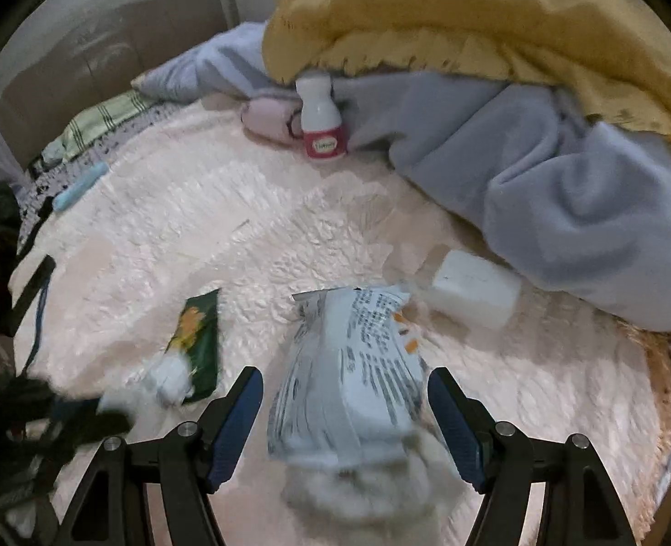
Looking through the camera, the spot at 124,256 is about 274 mm away.
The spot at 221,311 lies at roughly 212 mm from the camera.
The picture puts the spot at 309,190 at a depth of 290 mm.
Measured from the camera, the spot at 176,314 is 207 mm away.
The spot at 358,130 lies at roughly 282 mm from the camera.
